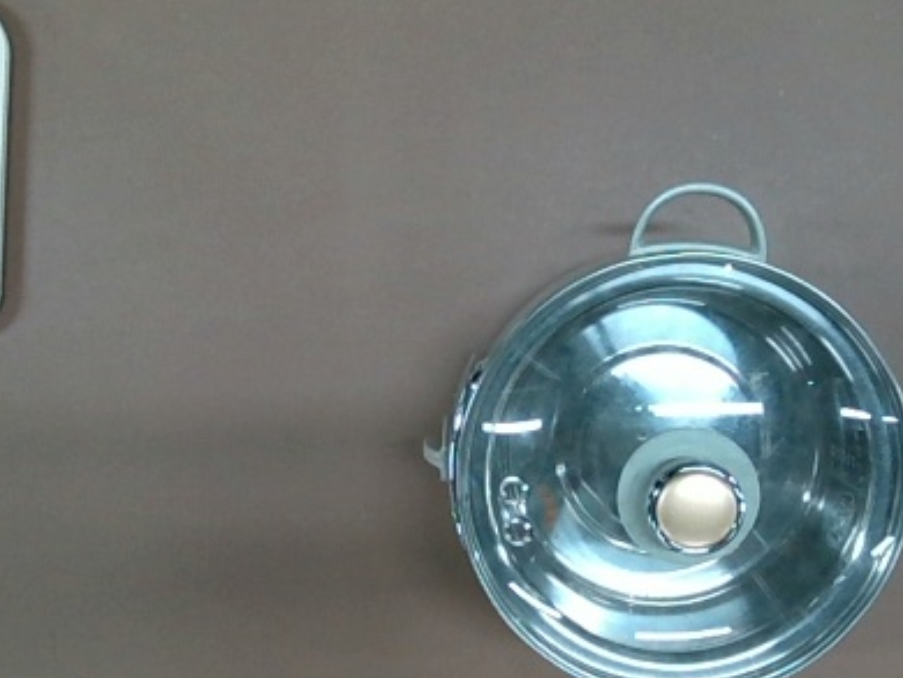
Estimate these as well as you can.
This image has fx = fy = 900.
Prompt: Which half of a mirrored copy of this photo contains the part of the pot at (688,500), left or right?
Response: Left.

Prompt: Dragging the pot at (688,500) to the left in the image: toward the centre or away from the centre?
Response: Toward the centre.

